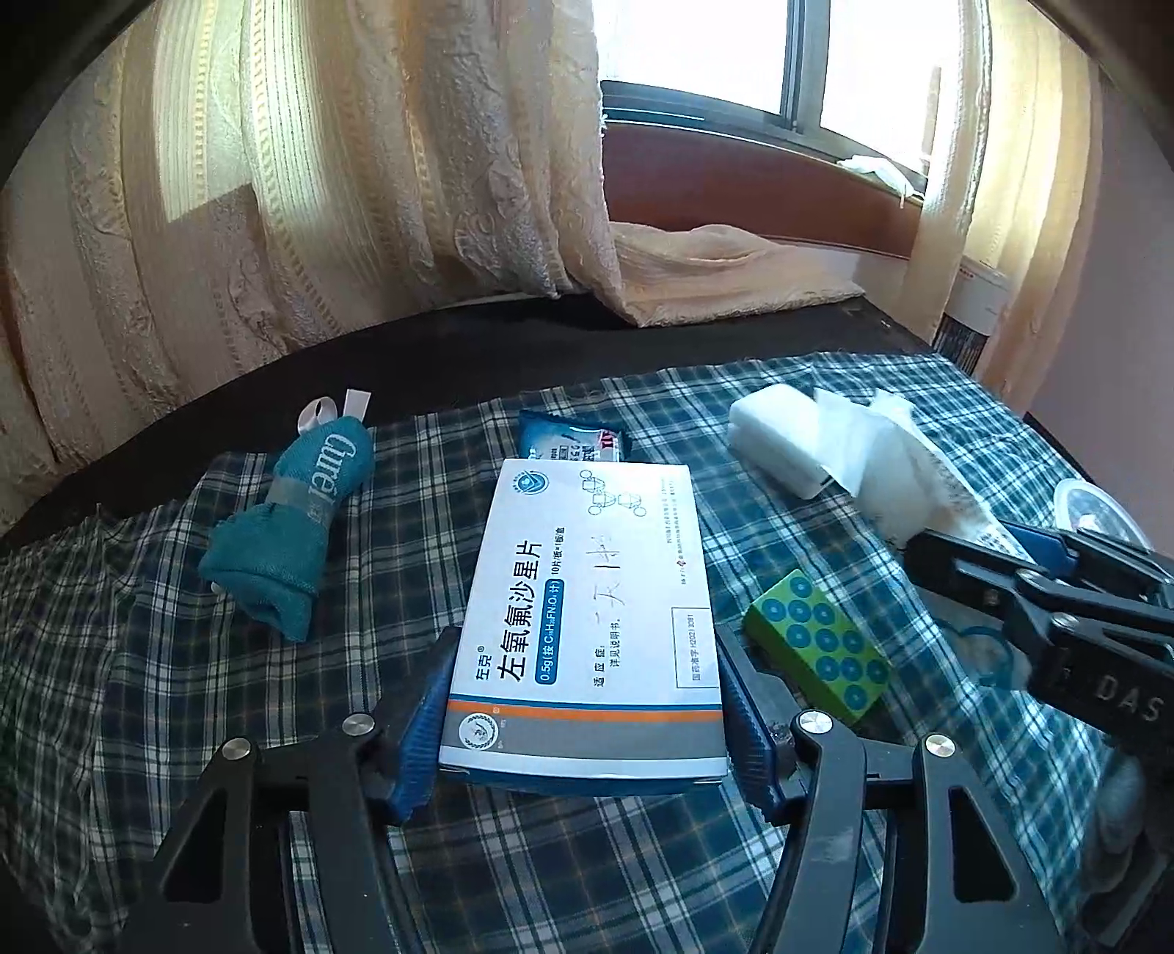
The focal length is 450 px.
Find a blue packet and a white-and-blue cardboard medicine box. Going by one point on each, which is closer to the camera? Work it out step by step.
Blue packet: at (544, 435), depth ~ 20.5 cm
White-and-blue cardboard medicine box: at (585, 677), depth ~ 9.9 cm
Compare the depths: 9.9 < 20.5
Closer to the camera: white-and-blue cardboard medicine box
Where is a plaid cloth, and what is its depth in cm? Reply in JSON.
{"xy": [511, 889], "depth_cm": 10.2}
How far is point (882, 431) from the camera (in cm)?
12.2
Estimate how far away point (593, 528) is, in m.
0.130
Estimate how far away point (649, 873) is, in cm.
10.6
